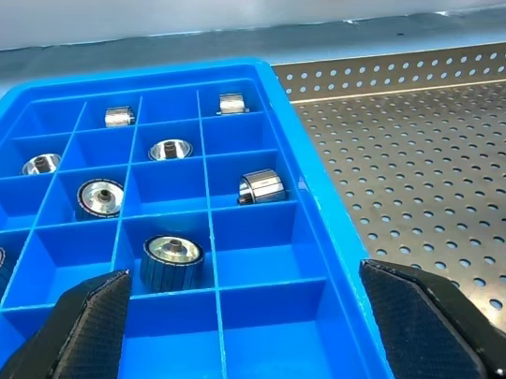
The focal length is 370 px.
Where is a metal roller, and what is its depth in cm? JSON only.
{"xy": [173, 259], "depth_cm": 20.6}
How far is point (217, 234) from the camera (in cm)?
23.4
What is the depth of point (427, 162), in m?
0.319
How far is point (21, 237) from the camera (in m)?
0.225
